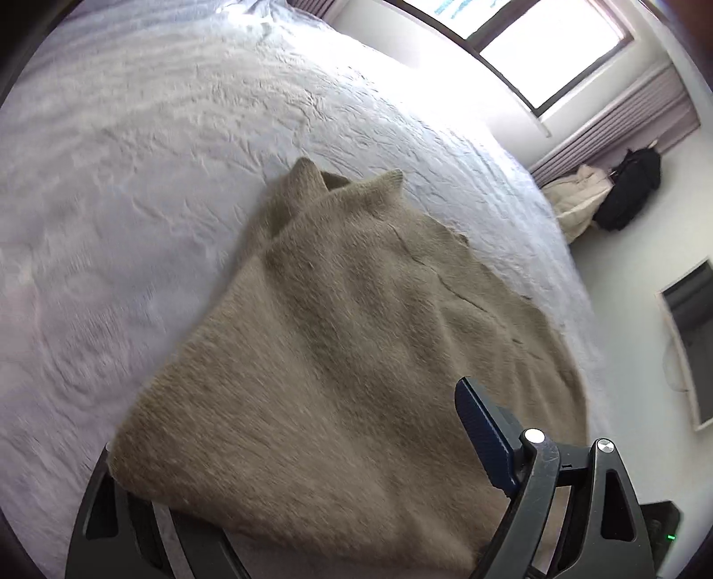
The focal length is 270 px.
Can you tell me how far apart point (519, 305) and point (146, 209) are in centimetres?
35.0

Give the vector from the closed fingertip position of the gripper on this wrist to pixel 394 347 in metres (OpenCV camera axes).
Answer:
(0.021, -0.011, 0.024)

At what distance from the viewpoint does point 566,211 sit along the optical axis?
51.14 inches

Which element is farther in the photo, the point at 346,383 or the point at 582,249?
the point at 582,249

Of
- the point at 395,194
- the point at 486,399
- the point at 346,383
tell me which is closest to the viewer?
the point at 486,399

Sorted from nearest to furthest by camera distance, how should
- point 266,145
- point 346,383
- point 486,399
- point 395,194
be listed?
point 486,399, point 346,383, point 266,145, point 395,194

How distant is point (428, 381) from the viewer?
0.500 ft

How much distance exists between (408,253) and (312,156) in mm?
129

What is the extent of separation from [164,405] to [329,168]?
22.8cm

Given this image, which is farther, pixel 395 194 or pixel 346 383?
pixel 395 194

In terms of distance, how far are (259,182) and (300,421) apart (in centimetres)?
16.5

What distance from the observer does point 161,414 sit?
0.256ft

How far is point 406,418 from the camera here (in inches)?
5.39

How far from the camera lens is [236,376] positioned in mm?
104

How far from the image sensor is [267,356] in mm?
116

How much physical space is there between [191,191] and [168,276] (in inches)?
2.64

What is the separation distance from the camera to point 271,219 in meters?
0.164

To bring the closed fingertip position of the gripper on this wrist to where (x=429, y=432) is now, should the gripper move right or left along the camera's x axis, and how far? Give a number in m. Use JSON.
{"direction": "right", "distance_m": 0.040}

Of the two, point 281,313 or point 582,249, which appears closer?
point 281,313

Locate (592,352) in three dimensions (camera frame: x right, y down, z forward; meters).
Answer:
(0.465, 0.095, 0.395)

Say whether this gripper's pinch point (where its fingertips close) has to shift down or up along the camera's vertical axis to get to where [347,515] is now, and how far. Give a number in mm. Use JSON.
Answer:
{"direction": "down", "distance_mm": 55}

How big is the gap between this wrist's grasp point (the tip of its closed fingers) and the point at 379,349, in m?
0.024

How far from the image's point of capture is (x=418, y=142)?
1.261 feet

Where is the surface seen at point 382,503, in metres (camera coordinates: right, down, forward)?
(0.011, 0.094, 0.105)

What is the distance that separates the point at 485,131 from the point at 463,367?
1.324 metres

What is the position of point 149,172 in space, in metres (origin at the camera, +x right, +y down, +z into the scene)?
(-0.144, -0.092, 0.132)

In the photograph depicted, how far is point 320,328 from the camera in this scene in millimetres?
138
